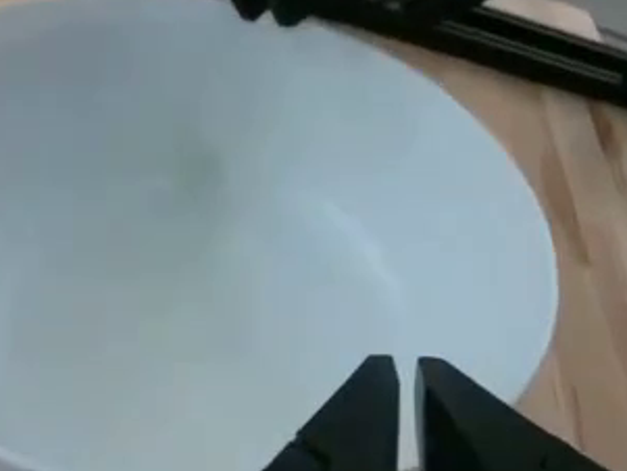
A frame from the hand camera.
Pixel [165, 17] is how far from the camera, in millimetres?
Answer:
210 millimetres
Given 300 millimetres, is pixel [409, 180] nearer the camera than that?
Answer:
yes
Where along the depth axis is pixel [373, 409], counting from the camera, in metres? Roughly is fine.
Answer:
0.08 metres
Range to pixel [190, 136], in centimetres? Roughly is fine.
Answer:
23 centimetres
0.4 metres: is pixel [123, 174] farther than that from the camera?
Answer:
no
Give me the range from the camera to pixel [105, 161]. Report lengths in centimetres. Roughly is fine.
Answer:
22 centimetres
